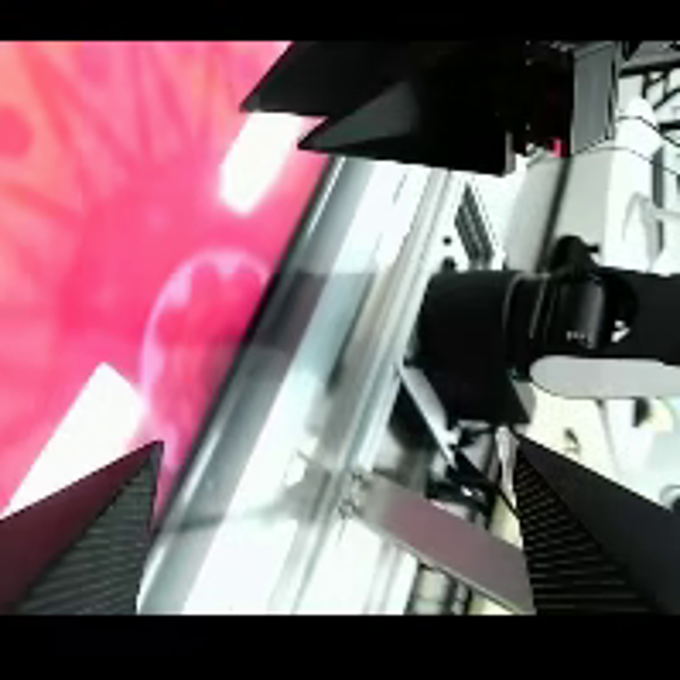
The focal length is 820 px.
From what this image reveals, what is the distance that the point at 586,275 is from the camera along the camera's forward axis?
62.7 centimetres

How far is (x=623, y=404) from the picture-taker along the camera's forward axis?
5.393 feet

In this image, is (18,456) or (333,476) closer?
(18,456)

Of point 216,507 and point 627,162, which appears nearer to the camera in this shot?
point 216,507

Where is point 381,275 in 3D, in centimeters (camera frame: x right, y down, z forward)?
(3.2, -5.2, 65.2)

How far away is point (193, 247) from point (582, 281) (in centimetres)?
31.1

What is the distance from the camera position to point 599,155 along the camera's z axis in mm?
1372

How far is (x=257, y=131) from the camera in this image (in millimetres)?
508

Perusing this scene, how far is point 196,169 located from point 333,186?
0.522 ft

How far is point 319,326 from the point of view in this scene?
555mm

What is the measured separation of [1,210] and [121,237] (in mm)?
73

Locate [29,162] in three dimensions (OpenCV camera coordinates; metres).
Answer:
(-0.132, -0.075, 0.346)

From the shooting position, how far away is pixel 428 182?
28.70 inches

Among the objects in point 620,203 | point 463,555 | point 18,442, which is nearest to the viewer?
point 18,442

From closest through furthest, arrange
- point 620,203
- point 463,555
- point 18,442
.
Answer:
point 18,442 → point 463,555 → point 620,203

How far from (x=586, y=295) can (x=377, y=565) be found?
262 mm

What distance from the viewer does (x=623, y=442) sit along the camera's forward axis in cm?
166.3

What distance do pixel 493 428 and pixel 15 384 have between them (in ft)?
1.855

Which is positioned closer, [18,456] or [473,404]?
[18,456]

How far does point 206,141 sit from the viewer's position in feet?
1.509

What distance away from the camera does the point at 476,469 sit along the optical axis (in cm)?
73.8

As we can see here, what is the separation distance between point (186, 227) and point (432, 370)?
27.8 cm

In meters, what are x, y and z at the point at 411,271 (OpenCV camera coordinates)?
(0.058, -0.056, 0.670)
